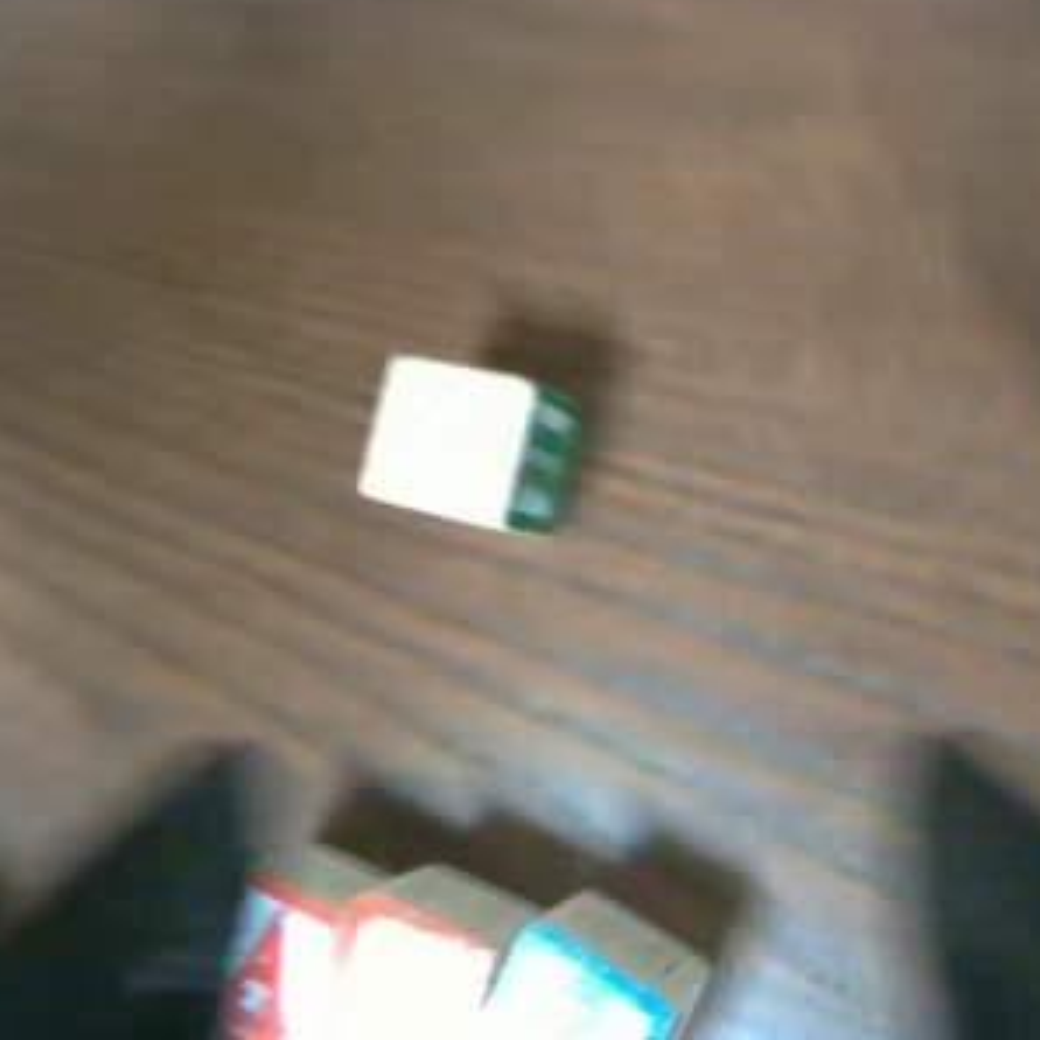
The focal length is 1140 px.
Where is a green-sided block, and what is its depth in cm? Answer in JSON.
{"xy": [477, 432], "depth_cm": 22.4}
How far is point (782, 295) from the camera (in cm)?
23.9
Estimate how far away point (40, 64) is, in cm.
33.0
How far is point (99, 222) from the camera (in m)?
0.31
